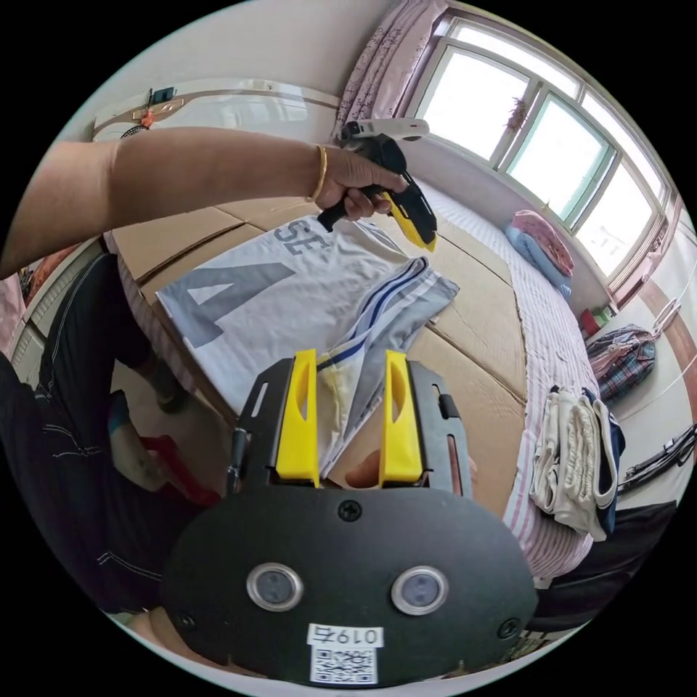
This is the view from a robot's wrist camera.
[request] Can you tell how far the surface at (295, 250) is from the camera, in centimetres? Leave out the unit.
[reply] 52.1
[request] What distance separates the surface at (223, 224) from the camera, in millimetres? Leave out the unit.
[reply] 534
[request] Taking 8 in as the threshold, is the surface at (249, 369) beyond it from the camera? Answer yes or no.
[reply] Yes.
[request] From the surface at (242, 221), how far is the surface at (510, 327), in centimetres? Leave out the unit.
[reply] 105.1
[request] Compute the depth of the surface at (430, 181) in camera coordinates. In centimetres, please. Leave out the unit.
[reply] 214.4
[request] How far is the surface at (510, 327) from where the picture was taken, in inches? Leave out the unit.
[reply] 25.0
